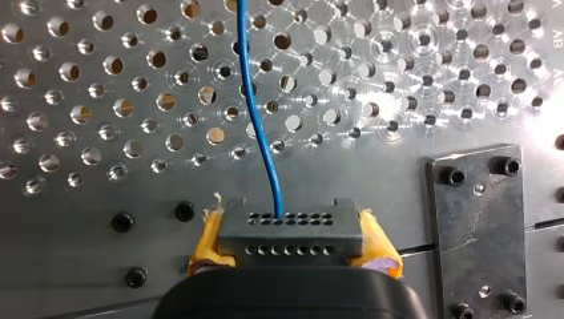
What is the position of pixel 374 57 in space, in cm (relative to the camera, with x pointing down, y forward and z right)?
(-5.6, 20.0, 4.5)

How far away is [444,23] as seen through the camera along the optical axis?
20.1 cm

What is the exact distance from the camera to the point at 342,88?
0.20m

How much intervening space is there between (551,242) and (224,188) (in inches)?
7.43

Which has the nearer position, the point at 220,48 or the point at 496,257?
the point at 220,48

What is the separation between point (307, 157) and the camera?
20.6 centimetres

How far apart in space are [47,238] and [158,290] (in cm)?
6.0

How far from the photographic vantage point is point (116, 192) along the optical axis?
199 millimetres

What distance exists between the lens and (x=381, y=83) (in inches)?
7.98

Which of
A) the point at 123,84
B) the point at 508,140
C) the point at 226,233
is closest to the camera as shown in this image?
the point at 226,233

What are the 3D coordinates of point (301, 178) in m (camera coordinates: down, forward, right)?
(0.004, 0.208, 0.009)

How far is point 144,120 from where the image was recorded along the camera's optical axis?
194mm

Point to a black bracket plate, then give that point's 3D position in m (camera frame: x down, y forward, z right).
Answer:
[475,226], at (0.031, 0.219, 0.105)

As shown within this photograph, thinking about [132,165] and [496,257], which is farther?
[496,257]

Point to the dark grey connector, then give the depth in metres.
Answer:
(290,229), 0.114 metres

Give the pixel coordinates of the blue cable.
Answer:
(252,99)

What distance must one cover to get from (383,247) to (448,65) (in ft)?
0.43

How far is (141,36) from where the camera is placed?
0.19 meters

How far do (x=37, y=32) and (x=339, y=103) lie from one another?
0.14 metres

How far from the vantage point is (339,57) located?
0.20 metres
